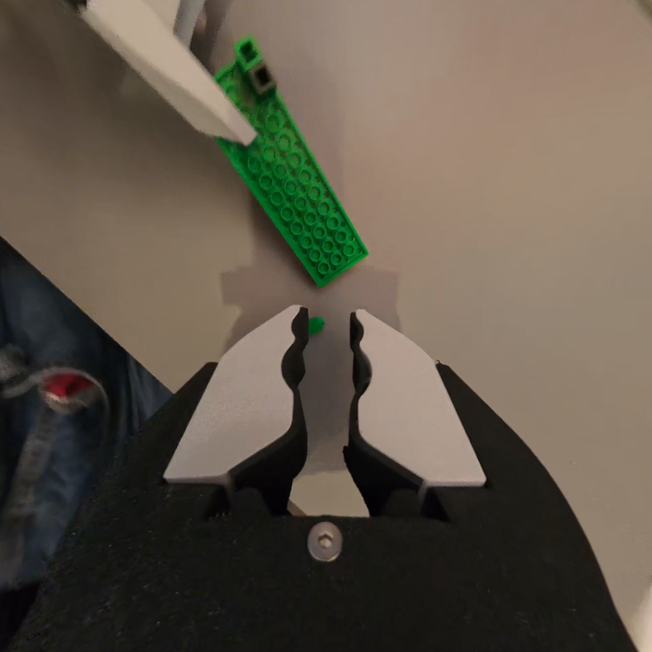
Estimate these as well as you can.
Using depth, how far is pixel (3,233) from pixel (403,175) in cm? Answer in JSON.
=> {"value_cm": 22.1}
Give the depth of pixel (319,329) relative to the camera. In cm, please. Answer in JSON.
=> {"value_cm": 17.0}
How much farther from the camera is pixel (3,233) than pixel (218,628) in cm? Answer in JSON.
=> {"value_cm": 12.9}
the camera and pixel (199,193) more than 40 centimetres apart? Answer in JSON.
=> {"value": false}
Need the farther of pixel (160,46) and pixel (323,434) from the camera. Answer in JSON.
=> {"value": "pixel (323,434)"}
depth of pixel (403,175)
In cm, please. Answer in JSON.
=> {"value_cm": 16.1}
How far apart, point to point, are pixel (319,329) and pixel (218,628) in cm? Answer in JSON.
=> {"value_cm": 13.6}
